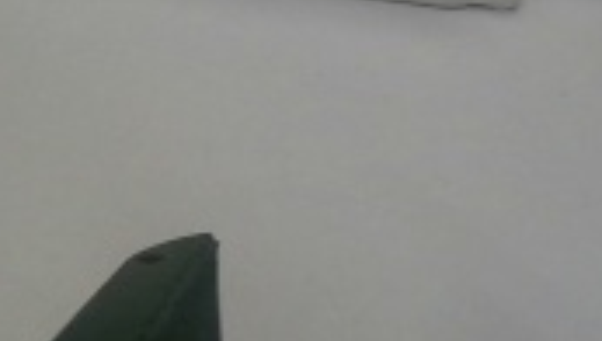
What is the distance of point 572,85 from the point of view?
0.798 feet

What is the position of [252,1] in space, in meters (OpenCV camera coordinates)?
(-0.016, -0.056, 0.263)

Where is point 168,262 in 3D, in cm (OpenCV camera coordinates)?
(-1.6, 1.1, 9.2)

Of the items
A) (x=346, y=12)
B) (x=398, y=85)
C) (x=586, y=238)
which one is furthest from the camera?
(x=346, y=12)

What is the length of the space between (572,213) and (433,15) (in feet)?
0.305

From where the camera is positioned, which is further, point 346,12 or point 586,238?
point 346,12

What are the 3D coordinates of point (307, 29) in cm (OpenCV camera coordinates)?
(0.3, -4.6, 25.4)

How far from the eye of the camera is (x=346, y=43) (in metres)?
0.250

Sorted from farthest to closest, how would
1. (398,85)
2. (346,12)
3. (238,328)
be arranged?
1. (346,12)
2. (398,85)
3. (238,328)

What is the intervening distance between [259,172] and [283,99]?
31 mm

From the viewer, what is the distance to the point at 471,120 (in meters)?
0.229

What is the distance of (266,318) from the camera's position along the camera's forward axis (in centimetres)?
17.8

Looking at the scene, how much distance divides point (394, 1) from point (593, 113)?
0.079 m

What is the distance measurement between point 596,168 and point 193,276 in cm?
16.4

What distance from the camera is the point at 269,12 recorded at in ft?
0.851

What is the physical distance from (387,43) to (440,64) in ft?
0.062

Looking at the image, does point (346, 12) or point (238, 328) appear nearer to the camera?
point (238, 328)

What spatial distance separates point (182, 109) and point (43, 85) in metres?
0.041

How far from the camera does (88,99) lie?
0.226 meters

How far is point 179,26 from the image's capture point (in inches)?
9.90

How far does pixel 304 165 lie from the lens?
0.212 meters

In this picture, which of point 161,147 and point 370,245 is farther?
point 161,147

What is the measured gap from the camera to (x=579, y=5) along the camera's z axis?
27.6 cm
